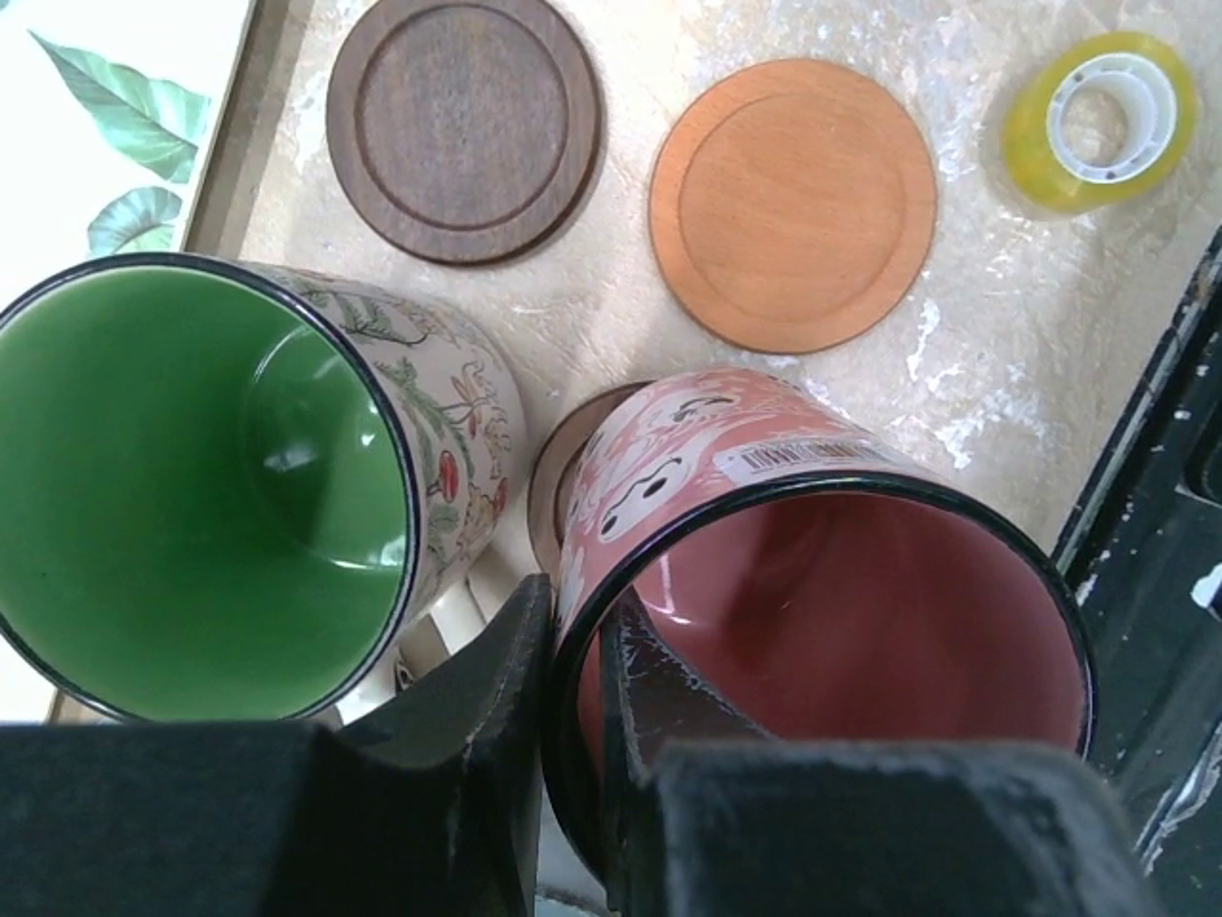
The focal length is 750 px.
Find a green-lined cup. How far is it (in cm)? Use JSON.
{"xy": [256, 459], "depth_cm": 24.9}
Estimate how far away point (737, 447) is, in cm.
12.2
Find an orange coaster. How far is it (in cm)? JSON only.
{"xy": [795, 191], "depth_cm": 23.5}
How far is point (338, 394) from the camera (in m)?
0.246
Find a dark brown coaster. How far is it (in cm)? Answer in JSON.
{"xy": [464, 113], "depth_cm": 23.7}
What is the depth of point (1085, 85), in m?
0.218
